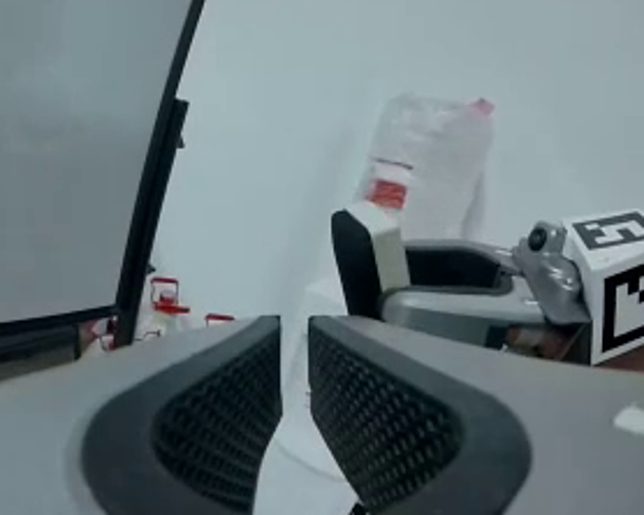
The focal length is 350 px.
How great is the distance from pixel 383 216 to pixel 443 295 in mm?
61

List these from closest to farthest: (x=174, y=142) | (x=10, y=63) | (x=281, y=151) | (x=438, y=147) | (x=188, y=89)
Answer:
(x=10, y=63) → (x=174, y=142) → (x=438, y=147) → (x=281, y=151) → (x=188, y=89)

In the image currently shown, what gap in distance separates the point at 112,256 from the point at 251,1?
123.0cm

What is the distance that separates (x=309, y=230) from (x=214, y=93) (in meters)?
0.690

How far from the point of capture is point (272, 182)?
1.173 meters

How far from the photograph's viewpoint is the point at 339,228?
0.753 feet

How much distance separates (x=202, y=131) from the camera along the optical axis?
4.223 feet

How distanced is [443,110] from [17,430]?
0.799m

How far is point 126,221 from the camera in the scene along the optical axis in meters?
0.436

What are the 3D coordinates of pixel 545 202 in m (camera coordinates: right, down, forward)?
(0.592, -0.114, 0.849)

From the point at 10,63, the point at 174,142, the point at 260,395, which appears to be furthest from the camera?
the point at 174,142

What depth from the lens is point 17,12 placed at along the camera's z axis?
0.204m

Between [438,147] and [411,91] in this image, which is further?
[411,91]

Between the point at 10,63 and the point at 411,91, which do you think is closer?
the point at 10,63

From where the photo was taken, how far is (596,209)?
2.632ft

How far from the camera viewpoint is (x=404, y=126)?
72.5 centimetres

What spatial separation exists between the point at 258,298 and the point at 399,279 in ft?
3.500

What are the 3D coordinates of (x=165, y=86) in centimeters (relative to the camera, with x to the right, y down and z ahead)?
(-20.7, -21.5, 39.2)

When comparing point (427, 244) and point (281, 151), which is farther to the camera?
point (281, 151)

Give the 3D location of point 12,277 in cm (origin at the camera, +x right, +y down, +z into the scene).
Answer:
(-34.8, 4.6, 32.8)

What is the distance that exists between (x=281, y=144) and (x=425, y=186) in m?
0.592

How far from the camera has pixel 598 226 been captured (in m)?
0.221

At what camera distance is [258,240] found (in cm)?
122.0
